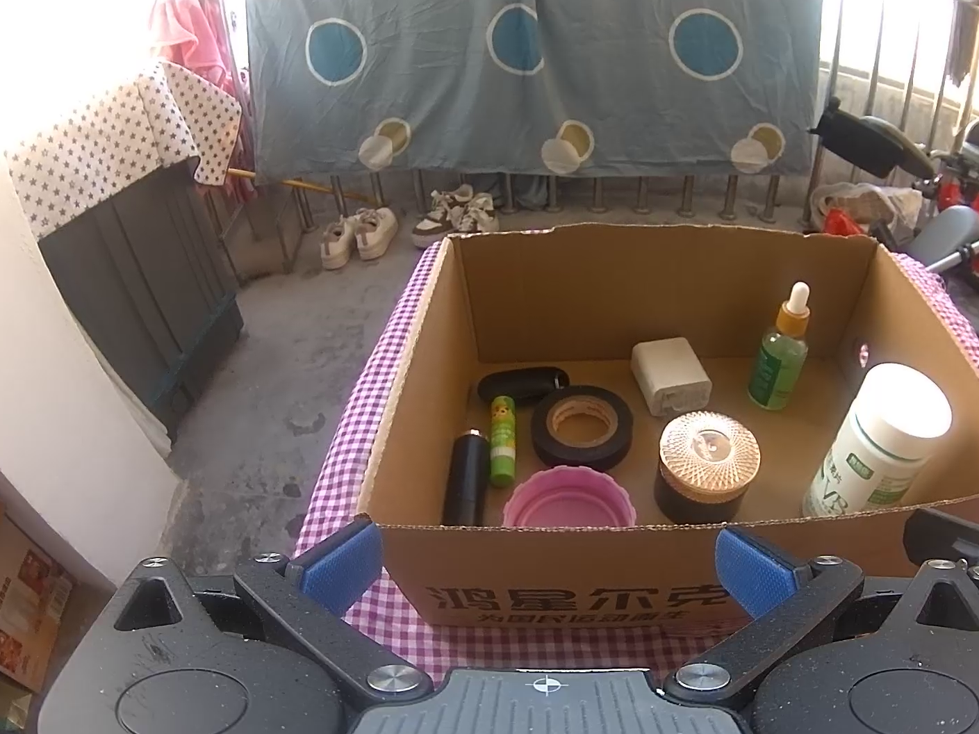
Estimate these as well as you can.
Should a gripper that must stay clear of the white lid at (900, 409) avoid moving left from the green tube, as seen by the camera?
=> no
Relative to the green tube, does the white lid belong to the foreground or the background of the shot?
=> the foreground
In a camera coordinate system whose z axis points into the scene, would the green tube sit at a higher z than the white lid?
=> yes
Pushing the white lid leftward: does that bring it nearer the image centre?
=> yes
